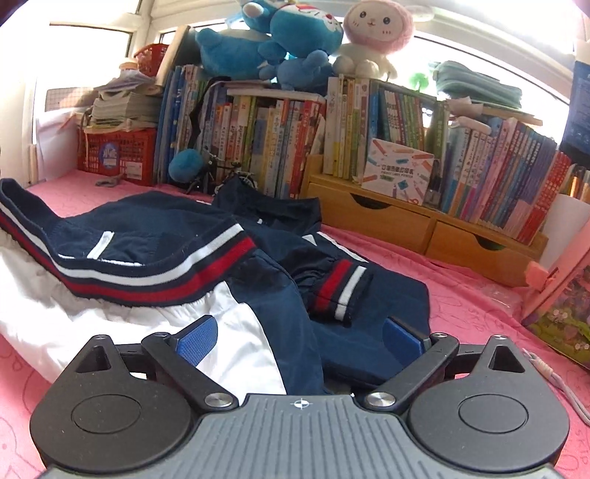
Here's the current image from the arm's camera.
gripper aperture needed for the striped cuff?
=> 3.9 centimeters.
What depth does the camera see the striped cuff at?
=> 26.8 centimeters.
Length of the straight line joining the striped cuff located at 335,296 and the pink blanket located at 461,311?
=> 20.2 centimeters.
